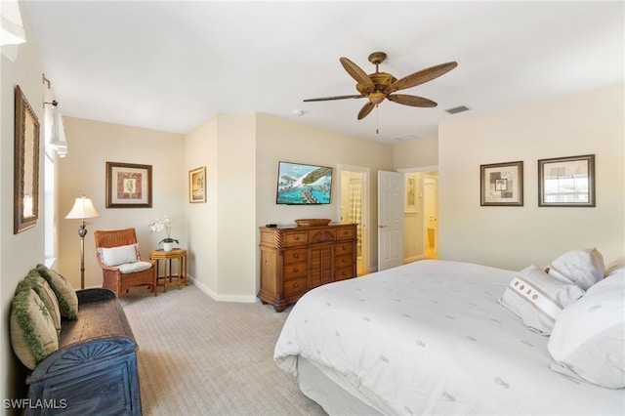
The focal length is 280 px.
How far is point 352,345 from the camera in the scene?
153 cm

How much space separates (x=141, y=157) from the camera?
15.7ft

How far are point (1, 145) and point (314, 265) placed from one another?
3.25m

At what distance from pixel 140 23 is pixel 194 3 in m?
0.55

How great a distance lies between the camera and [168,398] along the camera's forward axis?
6.52ft

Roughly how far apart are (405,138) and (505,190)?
222 cm

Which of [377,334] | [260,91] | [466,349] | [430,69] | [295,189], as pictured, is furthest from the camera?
[295,189]

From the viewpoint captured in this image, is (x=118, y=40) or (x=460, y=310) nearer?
(x=460, y=310)

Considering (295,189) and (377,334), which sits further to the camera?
(295,189)

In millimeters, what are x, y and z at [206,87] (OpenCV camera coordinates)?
(-1208, -1375, 3152)

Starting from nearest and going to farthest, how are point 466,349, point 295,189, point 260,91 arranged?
point 466,349 → point 260,91 → point 295,189

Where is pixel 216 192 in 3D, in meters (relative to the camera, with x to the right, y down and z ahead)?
(-1.42, -0.22, 4.09)

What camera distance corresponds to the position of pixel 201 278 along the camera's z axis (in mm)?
4551

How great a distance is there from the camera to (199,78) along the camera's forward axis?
9.63 feet

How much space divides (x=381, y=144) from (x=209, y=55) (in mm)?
4135

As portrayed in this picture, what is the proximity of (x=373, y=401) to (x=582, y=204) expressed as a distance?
11.3 ft

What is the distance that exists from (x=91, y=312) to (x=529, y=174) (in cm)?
502

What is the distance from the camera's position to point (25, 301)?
1.50 metres

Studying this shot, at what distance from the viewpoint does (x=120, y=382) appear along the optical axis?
1.69m

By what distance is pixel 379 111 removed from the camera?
397 centimetres

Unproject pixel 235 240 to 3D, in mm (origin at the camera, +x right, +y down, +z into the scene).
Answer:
(-1122, 479, 4047)

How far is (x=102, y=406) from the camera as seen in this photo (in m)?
1.64

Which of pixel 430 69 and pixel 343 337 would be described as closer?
pixel 343 337
